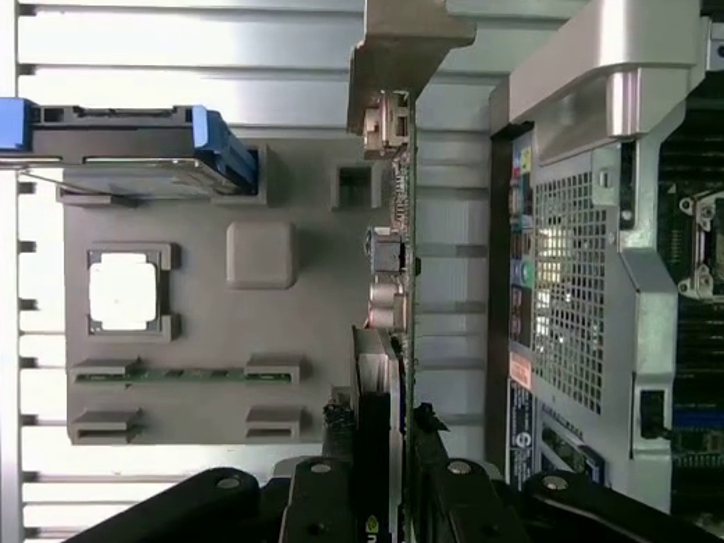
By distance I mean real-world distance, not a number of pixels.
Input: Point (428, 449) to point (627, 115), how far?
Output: about 6.6 in
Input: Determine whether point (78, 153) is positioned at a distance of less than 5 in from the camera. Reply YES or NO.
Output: NO
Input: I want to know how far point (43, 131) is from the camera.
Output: about 8.4 in
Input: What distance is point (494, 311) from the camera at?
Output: about 14.6 in
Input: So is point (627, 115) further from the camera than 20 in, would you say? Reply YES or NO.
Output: NO
